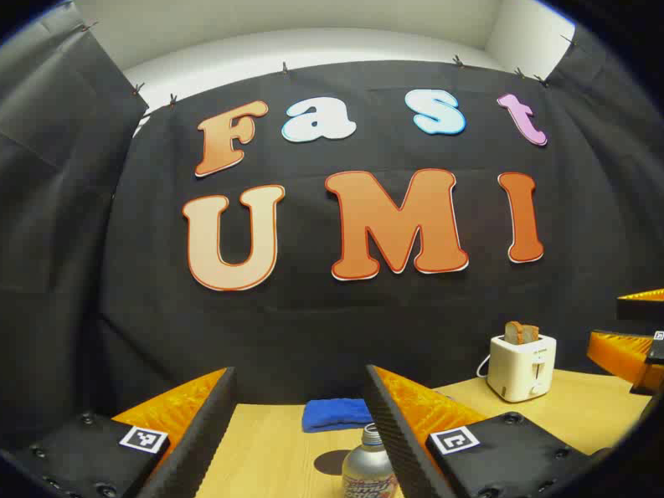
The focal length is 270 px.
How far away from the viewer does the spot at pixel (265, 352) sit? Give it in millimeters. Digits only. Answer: 610
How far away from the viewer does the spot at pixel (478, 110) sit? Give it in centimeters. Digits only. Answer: 78.4
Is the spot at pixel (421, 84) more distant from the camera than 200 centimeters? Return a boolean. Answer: False
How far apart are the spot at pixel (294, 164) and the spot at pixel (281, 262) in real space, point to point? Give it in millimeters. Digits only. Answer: 338
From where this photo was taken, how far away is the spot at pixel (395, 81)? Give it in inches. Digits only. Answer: 34.0
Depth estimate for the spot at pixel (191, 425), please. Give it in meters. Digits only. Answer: 0.070
